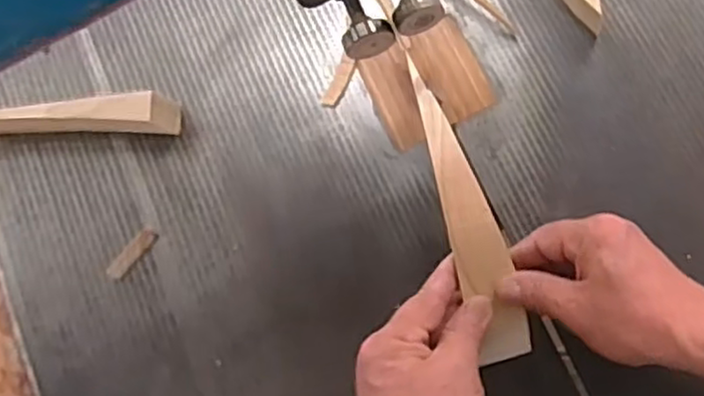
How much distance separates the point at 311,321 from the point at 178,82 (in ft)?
0.71

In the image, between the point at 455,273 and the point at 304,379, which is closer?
the point at 455,273

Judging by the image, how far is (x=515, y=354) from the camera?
480mm

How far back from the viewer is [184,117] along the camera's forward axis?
1.942 ft

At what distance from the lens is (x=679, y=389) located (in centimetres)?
46.3

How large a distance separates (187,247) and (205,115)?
100mm

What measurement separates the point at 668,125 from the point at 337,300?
272 mm

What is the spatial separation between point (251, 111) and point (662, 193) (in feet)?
1.05

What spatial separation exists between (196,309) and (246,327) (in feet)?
0.13

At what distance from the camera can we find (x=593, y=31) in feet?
1.69

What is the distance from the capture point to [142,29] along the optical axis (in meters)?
0.61

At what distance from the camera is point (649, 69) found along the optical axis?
1.640 ft

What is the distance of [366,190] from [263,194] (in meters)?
0.08

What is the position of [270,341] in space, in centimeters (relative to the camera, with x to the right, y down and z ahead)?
(-4.8, 9.6, 53.8)

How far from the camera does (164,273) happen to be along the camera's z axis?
570 mm

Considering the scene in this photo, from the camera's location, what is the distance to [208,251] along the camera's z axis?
0.56 metres

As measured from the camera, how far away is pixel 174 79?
23.63 inches

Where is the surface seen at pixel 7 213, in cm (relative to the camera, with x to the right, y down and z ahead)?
(-24.1, 0.5, 61.1)

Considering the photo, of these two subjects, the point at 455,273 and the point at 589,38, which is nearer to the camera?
the point at 455,273

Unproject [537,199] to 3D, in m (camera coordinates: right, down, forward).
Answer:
(0.137, 0.002, 0.509)
